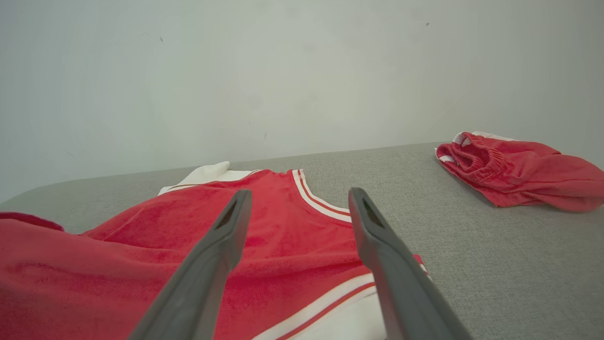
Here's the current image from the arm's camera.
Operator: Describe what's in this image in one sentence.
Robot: Gripper fingers point toward a red and white garment spread on a gray surface, with another crumpled red cloth item off to the right and a pale wall behind.
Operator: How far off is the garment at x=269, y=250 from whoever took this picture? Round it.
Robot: ~23 cm
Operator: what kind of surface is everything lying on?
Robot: a flat gray surface
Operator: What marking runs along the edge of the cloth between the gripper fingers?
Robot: red and white stripes
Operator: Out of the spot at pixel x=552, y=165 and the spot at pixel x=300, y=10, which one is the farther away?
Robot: The spot at pixel x=300, y=10
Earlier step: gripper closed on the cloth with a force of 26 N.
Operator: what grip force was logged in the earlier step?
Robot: 26 N
